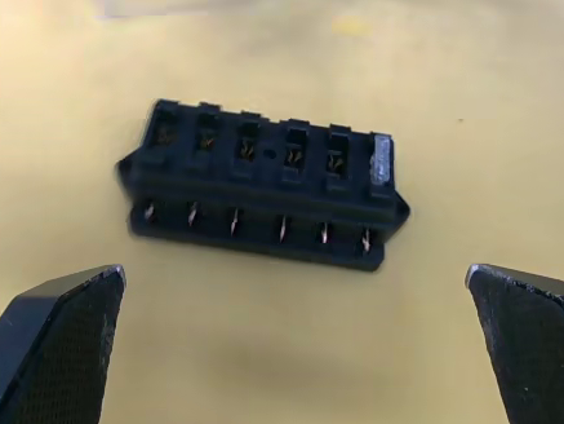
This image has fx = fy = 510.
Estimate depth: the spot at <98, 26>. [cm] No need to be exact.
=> About 23 centimeters
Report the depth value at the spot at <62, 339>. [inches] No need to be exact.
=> About 3 inches
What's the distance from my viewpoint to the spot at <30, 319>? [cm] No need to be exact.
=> About 7 centimeters
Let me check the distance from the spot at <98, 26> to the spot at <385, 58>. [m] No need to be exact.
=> About 0.13 meters
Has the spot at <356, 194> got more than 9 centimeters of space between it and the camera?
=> Yep
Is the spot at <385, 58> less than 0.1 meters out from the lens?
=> Nope
